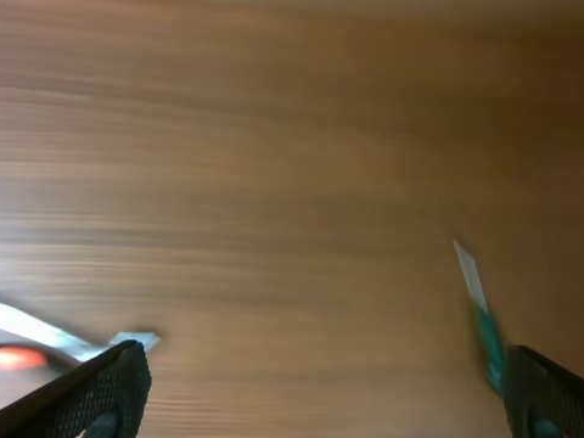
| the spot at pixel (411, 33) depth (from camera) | 15.7 inches |
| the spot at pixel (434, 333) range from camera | 12.8 inches |
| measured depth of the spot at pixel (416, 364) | 12.6 inches |
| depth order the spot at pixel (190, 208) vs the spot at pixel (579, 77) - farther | the spot at pixel (579, 77) |
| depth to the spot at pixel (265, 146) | 14.0 inches |
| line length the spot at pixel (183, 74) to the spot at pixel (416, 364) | 12.8 inches |
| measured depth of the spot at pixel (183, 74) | 14.4 inches |
